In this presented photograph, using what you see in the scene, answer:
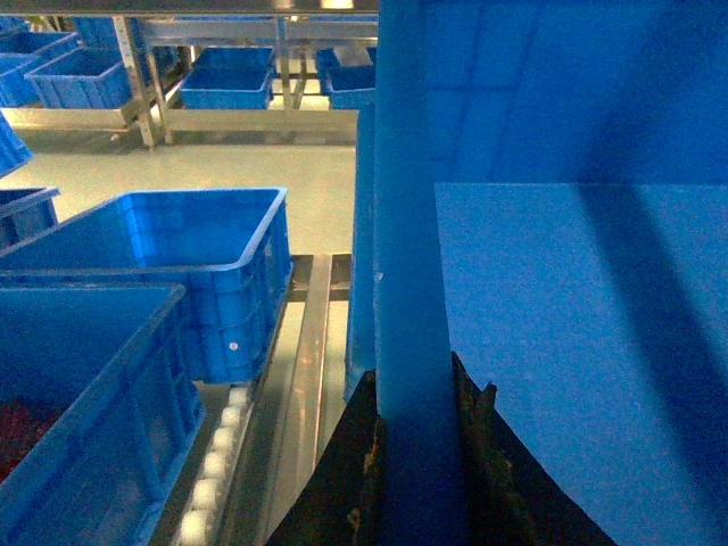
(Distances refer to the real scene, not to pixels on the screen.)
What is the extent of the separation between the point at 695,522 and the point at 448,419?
204 mm

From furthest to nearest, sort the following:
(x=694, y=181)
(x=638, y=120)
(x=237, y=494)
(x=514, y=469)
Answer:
1. (x=237, y=494)
2. (x=694, y=181)
3. (x=638, y=120)
4. (x=514, y=469)

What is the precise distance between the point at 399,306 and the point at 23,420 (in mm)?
602

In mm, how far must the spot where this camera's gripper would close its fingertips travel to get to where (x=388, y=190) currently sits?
50

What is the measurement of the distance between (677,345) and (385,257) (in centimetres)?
23.8

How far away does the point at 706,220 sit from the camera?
31.0 cm

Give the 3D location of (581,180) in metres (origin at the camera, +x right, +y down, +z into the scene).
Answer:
(0.146, -0.073, 0.324)

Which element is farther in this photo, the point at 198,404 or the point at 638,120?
the point at 198,404

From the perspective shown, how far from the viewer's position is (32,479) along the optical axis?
0.259 meters

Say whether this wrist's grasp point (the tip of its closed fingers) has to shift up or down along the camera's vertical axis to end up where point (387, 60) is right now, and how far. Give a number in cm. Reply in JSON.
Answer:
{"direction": "up", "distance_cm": 9.7}

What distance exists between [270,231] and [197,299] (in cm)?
20.5

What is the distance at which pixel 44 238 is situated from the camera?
25.85 inches

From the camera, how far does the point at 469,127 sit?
0.280 metres

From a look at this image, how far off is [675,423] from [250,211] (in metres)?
0.801

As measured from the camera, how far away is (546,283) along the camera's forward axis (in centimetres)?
28.6

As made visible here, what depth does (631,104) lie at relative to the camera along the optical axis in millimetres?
266

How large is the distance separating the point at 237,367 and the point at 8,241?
1.747ft

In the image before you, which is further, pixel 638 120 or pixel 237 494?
pixel 237 494

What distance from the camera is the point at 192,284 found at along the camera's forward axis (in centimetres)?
51.7

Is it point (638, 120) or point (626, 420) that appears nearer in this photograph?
point (626, 420)

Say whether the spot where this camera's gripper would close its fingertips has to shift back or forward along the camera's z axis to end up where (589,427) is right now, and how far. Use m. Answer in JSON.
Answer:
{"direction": "forward", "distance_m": 0.136}

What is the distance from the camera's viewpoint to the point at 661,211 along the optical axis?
1.028 feet

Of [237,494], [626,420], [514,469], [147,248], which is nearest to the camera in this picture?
[514,469]

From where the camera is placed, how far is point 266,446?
1.846 ft

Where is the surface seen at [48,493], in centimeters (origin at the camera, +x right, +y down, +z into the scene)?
(-19.8, 12.7, 27.4)

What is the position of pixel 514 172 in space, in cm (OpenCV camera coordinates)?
(9.6, -7.7, 31.7)

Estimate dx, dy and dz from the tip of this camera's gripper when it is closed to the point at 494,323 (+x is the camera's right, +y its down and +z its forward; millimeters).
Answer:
(61, 2, 171)
